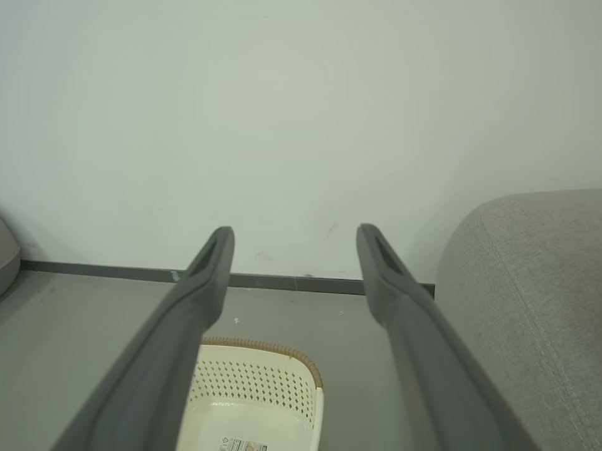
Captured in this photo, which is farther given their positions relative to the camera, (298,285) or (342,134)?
(298,285)

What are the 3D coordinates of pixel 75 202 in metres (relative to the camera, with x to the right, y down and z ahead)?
(-0.596, -0.063, 0.777)

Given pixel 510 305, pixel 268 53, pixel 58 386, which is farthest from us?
pixel 58 386

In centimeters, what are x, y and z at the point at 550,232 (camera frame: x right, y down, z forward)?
(26.1, 0.7, 33.9)

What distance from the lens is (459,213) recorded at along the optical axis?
586mm

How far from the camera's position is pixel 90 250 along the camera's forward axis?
2.883ft

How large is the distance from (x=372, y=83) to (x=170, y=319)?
0.503 m

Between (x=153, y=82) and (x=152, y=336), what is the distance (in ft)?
2.023

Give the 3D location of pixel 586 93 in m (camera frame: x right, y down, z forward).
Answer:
(0.396, -0.184, 0.441)

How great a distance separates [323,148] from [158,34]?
343mm

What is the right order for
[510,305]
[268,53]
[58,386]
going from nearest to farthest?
[510,305], [268,53], [58,386]

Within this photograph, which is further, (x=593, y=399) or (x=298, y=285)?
(x=298, y=285)

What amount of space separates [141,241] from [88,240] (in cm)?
19.0

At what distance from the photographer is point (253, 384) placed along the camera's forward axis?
53.5 cm

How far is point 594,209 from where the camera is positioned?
0.351 metres

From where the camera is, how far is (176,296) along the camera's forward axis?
0.078 m

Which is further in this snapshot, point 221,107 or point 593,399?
point 221,107

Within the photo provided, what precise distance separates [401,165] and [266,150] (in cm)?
24.5

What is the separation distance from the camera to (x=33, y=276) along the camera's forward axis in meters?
0.959

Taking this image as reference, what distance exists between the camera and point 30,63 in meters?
0.578

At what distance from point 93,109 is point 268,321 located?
59.5cm

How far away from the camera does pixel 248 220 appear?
2.278 feet

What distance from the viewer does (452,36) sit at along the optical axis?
1.423 ft
